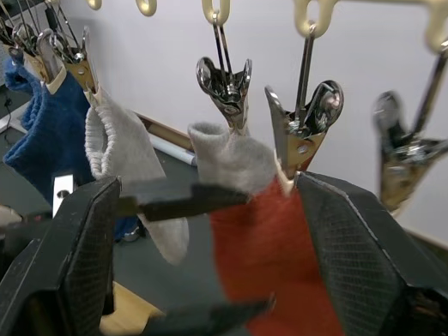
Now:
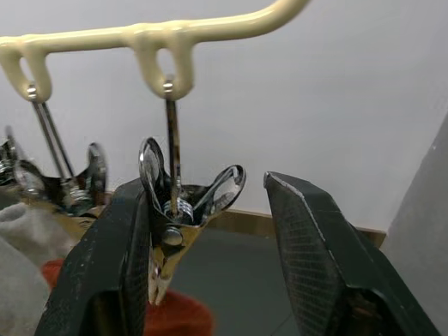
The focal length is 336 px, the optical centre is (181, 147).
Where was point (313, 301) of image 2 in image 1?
on the gripper
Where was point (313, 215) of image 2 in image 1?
on the gripper
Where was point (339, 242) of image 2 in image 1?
on the gripper
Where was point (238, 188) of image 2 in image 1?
moved
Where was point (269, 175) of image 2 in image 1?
on the gripper
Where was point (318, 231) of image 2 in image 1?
on the gripper
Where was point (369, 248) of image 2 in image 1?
on the gripper
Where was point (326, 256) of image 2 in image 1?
on the gripper
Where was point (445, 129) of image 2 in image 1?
out of view
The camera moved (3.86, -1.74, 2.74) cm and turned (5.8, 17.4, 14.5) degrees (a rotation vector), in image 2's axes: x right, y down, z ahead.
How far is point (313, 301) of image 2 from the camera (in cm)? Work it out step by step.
In image 1: it moves with the camera, so can't triangulate
Depth by eye: about 6.9 cm
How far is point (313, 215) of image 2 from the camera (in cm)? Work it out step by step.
In image 1: it moves with the camera, so can't triangulate
Depth by eye: about 7.3 cm
